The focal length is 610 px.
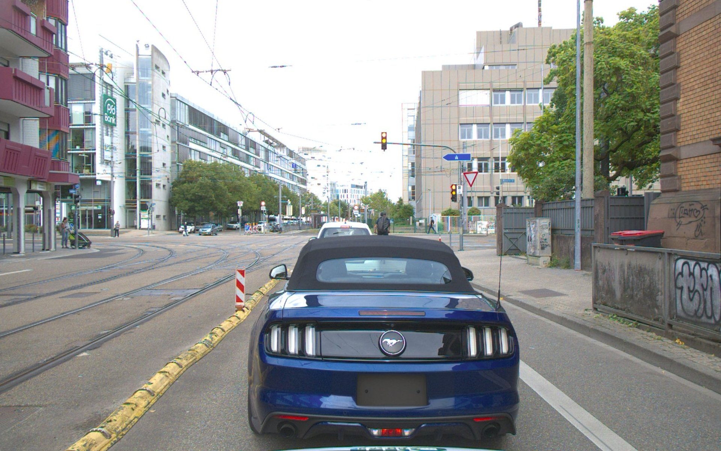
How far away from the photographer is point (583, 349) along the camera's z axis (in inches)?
298

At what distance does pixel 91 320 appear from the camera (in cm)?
939

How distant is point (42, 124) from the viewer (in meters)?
31.0

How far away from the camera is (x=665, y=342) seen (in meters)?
7.22

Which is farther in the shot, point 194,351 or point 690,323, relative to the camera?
point 690,323

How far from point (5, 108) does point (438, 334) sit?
28.3 m

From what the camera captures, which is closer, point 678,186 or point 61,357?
point 61,357

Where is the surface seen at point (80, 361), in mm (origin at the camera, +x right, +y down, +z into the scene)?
(-3102, 1446, 6578)

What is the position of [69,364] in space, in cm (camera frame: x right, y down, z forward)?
(-313, 144, 639)

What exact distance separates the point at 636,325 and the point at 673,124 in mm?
5612

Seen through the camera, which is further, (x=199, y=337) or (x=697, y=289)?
(x=199, y=337)

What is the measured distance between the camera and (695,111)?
11548 millimetres

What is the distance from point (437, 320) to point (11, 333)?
7252mm

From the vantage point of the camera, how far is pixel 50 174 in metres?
30.8

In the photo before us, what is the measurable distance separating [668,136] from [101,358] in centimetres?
1113

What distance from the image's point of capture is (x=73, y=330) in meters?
8.63

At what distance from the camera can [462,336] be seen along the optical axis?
3.62m

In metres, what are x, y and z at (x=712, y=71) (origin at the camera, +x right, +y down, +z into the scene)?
(6.33, -2.61, 11.08)

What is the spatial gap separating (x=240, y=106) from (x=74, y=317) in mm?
12106

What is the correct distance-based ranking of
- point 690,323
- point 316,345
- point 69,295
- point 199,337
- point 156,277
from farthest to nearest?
point 156,277 → point 69,295 → point 199,337 → point 690,323 → point 316,345

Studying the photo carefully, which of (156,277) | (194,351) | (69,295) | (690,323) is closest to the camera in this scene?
(194,351)

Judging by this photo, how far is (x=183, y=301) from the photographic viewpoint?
38.4ft

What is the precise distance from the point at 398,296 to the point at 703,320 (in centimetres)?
471
